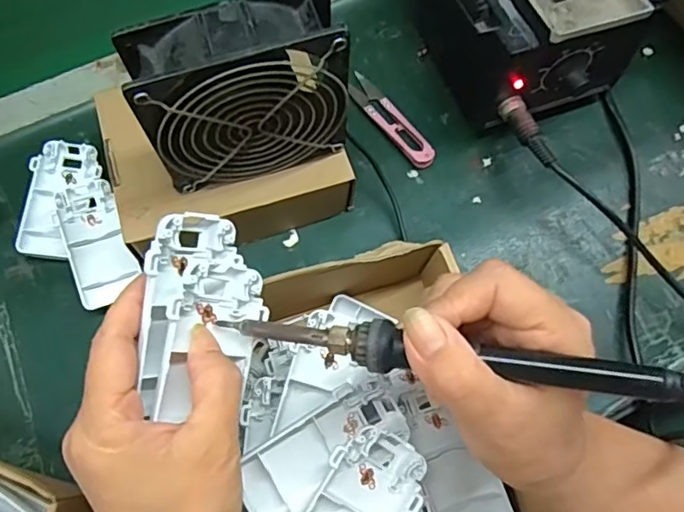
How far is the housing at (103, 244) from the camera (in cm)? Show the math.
Endpoints: (73, 185), (110, 304)
Real span ≈ 9.2 cm
Apparent span = √((110 - 73)² + (304 - 185)²) = 125 px
Focal length ≈ 560 px
Depth = focal length × real span / apparent span = 560 × 9.2 / 125 = 41.2 cm
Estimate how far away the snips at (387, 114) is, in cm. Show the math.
Endpoints: (350, 77), (431, 165)
Real span ≈ 9.7 cm
Apparent span = √((431 - 350)² + (165 - 77)²) = 120 px
Depth = focal length × real span / apparent span = 560 × 9.7 / 120 = 45.3 cm
